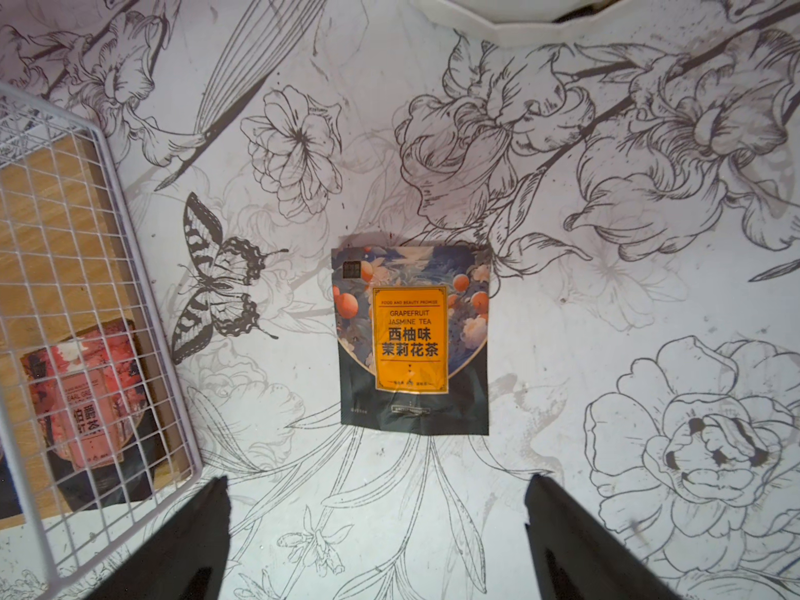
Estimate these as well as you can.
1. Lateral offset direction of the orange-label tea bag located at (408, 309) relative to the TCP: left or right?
right
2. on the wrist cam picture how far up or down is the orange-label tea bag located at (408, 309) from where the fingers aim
up: 0.007 m
